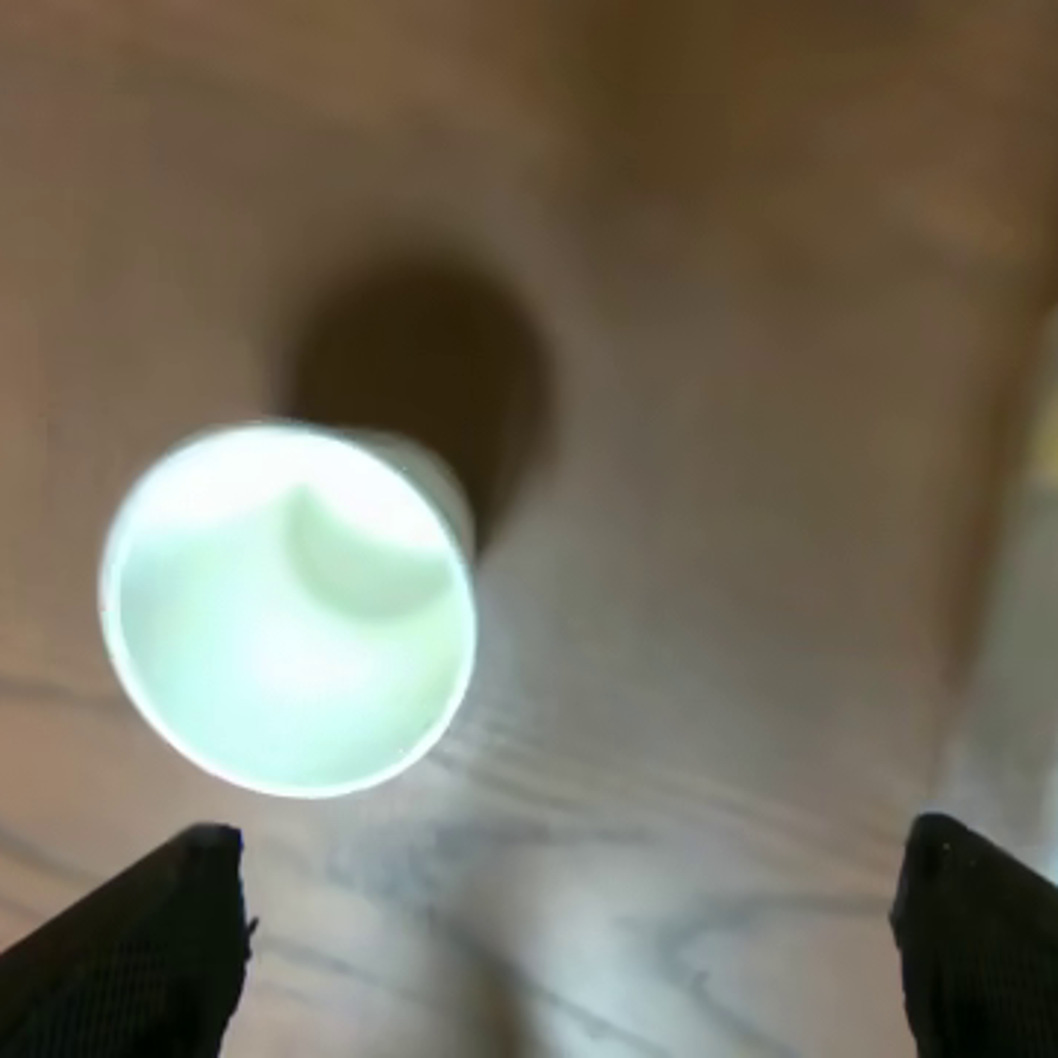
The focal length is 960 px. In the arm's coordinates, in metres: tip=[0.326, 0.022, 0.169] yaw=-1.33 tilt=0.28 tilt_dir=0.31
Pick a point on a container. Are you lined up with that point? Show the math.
Container: at (1056, 589)
Going straight down, the gripper lands at: (562, 535)
Offset right in the picture ≈ 0.136 m
Offset up in the picture ≈ -0.010 m
Picture right, in the arm's axes = (cos(yaw), sin(yaw)) = (cos(-1.33), sin(-1.33)) = (0.238, -0.971)
Picture up, in the arm's axes = (-sin(yaw), cos(yaw)) = (0.971, 0.238)
Move = offset right × picture right + offset up × picture up = 0.136 × (0.238, -0.971) + (-0.010) × (0.971, 0.238) = (0.023, -0.134) m
Target = tip + move = (0.326, 0.022) + (0.023, -0.134) = (0.349, -0.112) m
Length of the move = √(0.023² + (-0.134)²) = 0.136 m
Lined up (within 0.02 m)? 0.136 ≥ 0.02, so no
